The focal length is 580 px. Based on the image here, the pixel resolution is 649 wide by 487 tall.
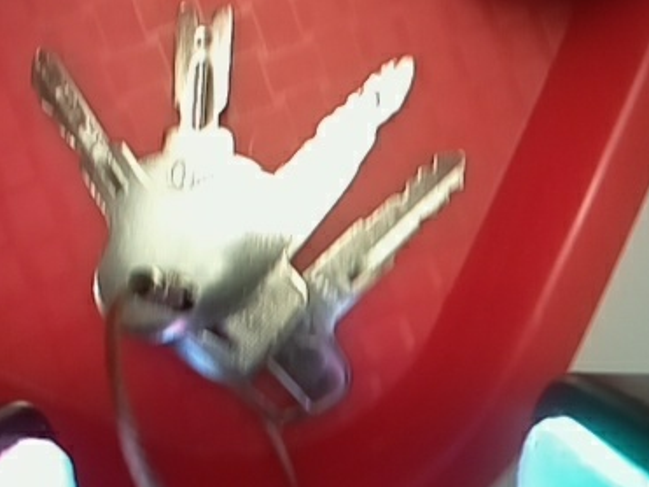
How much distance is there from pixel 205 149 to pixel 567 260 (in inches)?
2.37

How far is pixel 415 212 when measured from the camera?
104 millimetres

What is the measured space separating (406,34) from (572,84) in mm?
30

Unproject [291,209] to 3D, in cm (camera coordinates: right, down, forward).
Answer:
(-0.6, -0.6, 9.8)

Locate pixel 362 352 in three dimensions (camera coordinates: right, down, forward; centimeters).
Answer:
(0.7, 2.0, 10.5)

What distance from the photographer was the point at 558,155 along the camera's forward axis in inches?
3.89

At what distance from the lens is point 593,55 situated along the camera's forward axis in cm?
9.9

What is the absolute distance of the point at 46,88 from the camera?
3.56 inches

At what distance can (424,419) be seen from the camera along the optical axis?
0.327ft

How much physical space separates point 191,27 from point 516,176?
62 millimetres

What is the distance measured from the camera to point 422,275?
106 mm

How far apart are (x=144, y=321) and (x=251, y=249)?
22mm

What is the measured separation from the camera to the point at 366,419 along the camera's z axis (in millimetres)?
105

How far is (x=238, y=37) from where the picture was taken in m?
0.096

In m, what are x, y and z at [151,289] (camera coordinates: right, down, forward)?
(-0.029, 0.008, 0.094)

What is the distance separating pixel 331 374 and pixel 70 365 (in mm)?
45

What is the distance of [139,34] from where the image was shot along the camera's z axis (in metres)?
0.093
